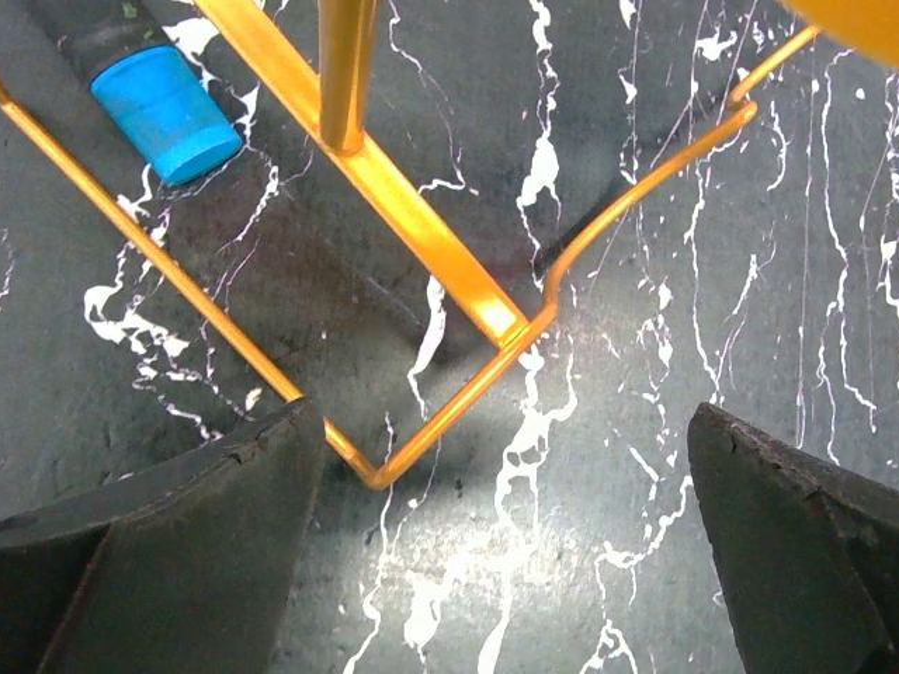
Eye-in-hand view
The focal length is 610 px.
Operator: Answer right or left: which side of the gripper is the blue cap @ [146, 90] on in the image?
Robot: left
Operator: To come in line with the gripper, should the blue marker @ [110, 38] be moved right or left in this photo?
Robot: right
